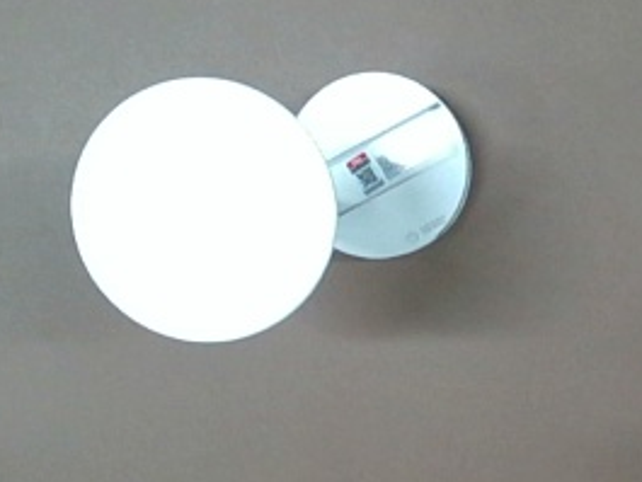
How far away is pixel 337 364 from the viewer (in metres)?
0.65

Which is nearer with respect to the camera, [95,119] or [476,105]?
[476,105]

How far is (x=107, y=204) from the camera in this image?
438 mm

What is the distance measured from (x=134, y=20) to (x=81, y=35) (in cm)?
3.8

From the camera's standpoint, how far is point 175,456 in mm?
680

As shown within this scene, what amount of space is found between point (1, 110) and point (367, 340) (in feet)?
0.97

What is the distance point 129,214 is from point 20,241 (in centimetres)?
28.8

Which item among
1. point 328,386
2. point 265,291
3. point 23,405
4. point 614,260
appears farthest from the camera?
point 23,405

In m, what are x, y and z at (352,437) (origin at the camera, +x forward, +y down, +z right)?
(0.650, 0.136, 0.022)

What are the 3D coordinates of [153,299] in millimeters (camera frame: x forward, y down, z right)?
(437, 27, -73)

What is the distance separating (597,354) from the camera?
61.1cm

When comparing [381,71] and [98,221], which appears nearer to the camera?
[98,221]

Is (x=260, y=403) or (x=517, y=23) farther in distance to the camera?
(x=260, y=403)

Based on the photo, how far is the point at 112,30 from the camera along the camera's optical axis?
67.7 cm

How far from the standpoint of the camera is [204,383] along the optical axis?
2.207 feet

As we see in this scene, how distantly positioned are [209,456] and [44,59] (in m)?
0.29

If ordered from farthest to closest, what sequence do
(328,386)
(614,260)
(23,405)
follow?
(23,405) > (328,386) > (614,260)

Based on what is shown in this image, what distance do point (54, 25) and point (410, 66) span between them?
0.24 meters

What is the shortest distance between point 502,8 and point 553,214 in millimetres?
137

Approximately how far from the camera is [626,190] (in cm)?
60.4

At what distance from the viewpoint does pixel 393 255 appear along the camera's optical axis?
23.87 inches

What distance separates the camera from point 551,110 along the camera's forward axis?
2.013ft

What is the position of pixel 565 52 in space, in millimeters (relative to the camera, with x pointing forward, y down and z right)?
(610, -123, 159)
